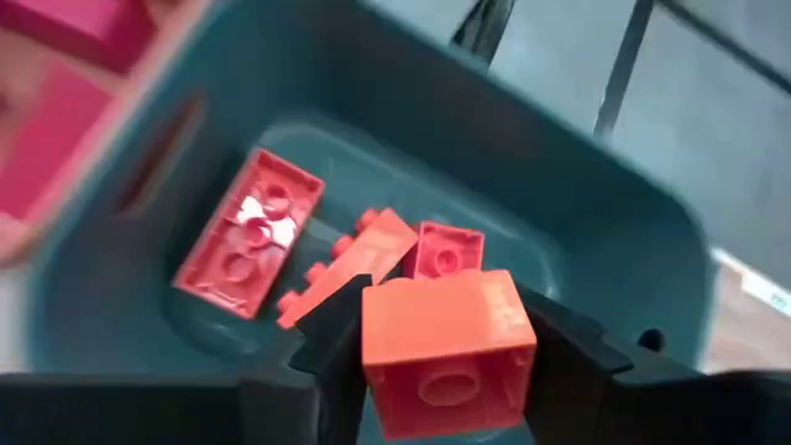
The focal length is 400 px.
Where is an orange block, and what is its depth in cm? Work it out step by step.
Position in the image: (448, 346)
Endpoints: (363, 363), (536, 343)
Apparent span = sqrt((536 - 363)^2 + (363 - 343)^2) = 174 px
True span ≈ 3.2 cm
Depth = focal length * true span / apparent span = 400 * 3.2 / 174 = 7.4 cm
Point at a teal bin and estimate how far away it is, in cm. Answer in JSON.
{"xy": [593, 211], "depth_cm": 21.1}
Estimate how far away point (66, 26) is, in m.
0.160
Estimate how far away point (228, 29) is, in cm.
13.6
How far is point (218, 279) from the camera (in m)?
0.170
